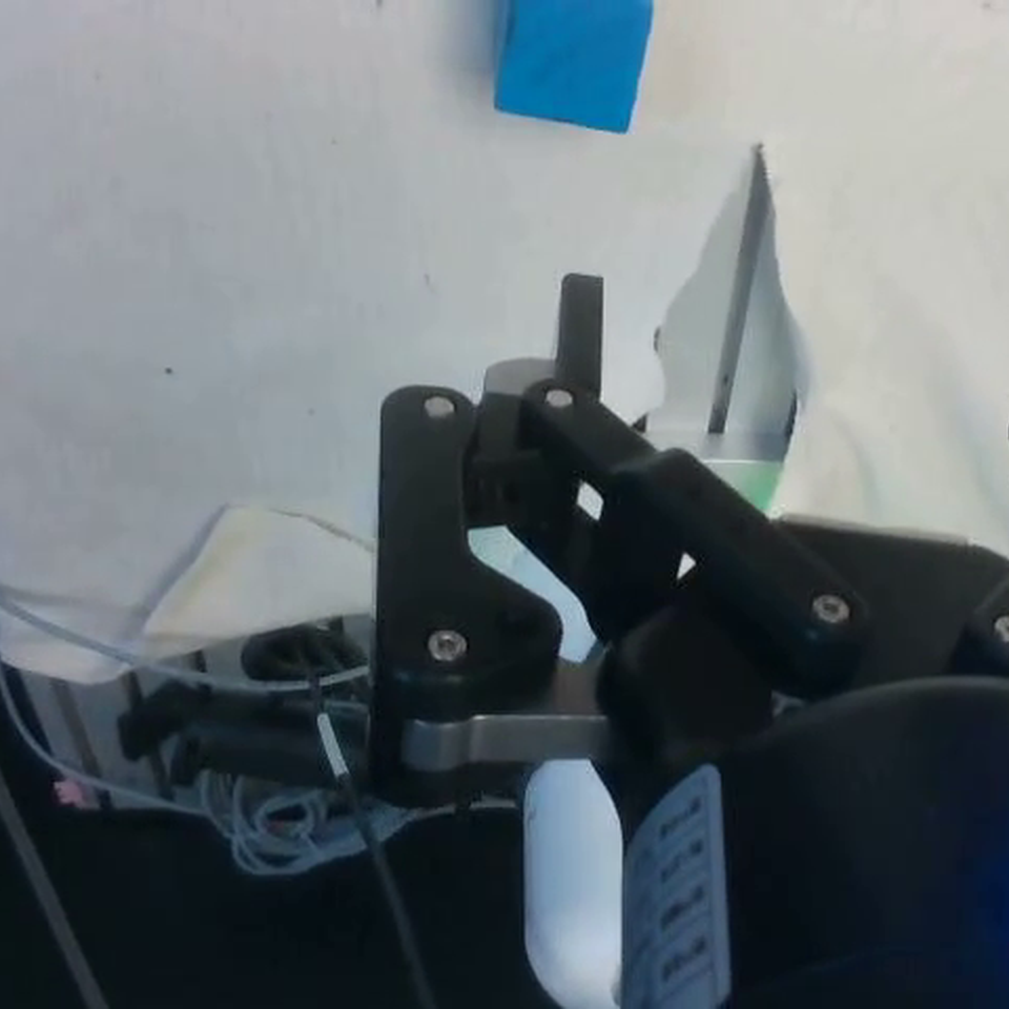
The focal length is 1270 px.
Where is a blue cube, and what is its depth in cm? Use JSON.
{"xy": [572, 53], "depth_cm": 44.2}
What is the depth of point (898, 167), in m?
0.542
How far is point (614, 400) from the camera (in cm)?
60.8
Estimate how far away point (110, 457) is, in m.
0.626
